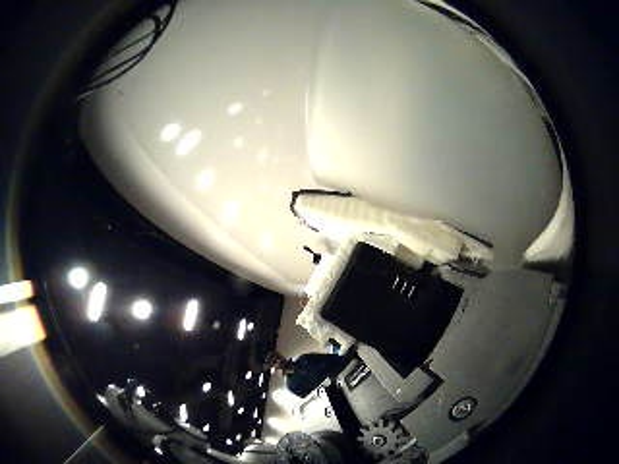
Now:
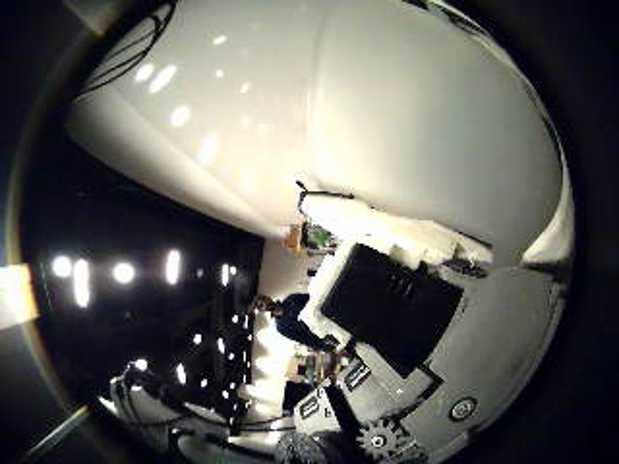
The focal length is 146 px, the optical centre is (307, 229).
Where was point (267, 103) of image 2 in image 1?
[271, 188]
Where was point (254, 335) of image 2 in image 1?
[268, 394]
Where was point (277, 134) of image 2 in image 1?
[283, 210]
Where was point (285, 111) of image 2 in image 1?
[286, 193]
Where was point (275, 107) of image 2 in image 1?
[278, 191]
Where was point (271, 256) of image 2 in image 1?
[290, 313]
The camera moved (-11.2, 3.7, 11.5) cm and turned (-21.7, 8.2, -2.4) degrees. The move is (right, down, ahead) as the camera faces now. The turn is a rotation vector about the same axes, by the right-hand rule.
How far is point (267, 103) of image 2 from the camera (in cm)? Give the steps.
Match in image 1: (271, 188)
Lens distortion: too large to triangulate
Estimated depth ~ 48.9 cm
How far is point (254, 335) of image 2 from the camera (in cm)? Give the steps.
Match in image 1: (268, 394)
Lens distortion: too large to triangulate
Estimated depth ~ 567.4 cm
